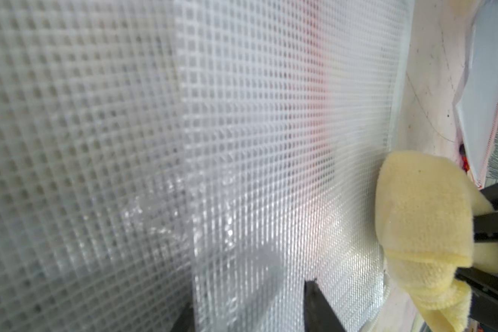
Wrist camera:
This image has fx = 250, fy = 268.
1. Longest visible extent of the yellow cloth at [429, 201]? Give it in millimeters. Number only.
80
